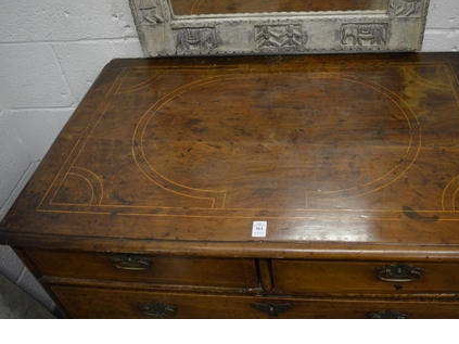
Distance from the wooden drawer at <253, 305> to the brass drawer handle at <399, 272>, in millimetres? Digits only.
295

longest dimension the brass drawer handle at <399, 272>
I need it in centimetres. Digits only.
8

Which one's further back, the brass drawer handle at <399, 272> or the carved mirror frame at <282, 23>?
carved mirror frame

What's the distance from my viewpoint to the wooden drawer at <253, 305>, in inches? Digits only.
51

